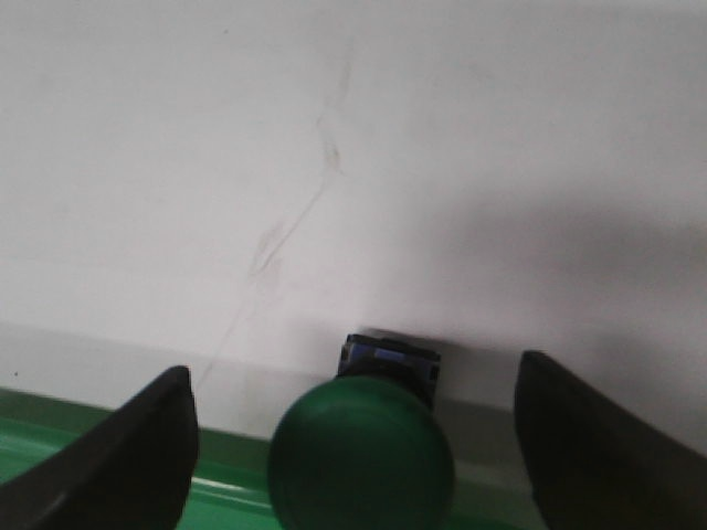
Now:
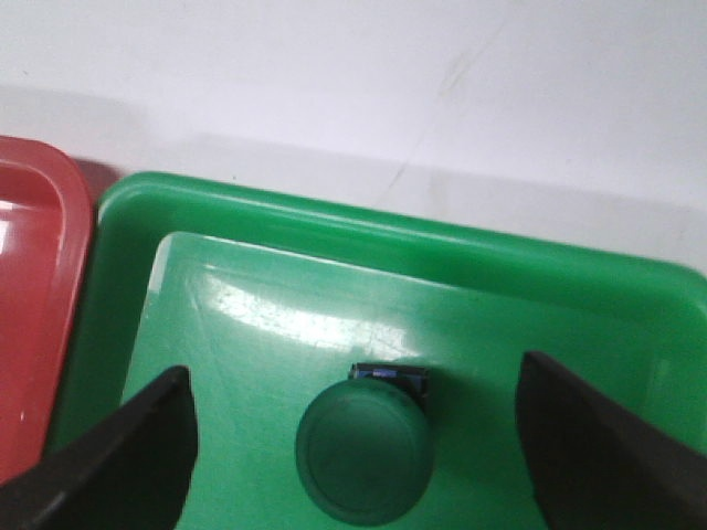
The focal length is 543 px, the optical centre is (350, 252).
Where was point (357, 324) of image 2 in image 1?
out of view
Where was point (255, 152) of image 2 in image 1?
[41, 344]
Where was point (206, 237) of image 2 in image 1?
out of view
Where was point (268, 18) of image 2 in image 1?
[47, 177]
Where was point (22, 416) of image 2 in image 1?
out of view
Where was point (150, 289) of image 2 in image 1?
out of view
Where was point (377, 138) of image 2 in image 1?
[181, 327]
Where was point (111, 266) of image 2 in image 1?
out of view
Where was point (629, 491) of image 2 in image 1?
on the gripper
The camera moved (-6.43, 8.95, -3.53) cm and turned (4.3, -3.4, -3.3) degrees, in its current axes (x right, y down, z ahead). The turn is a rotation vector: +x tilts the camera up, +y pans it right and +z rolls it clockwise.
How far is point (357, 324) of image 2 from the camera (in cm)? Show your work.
Match in image 1: out of view, so can't triangulate
Depth ≈ 22.9 cm
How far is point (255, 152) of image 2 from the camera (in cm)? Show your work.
Match in image 1: (41, 344)
Lens distortion: small
With the camera's turn undone = (41, 344) rotated by (-4.3, 3.4, 3.3) degrees = (73, 366)
Disparity in y = 366 − 152 = 214 px
Pixels from centre = 366 − 252 = 114 px
Depth = (focal length × move down − pixels from centre × move ahead) ÷ disparity = (543 × 8.95 − 114 × (-3.53)) ÷ 214 = (4859.85 − (-402.42)) ÷ 214 = 5262.27 ÷ 214 = 24.6 cm
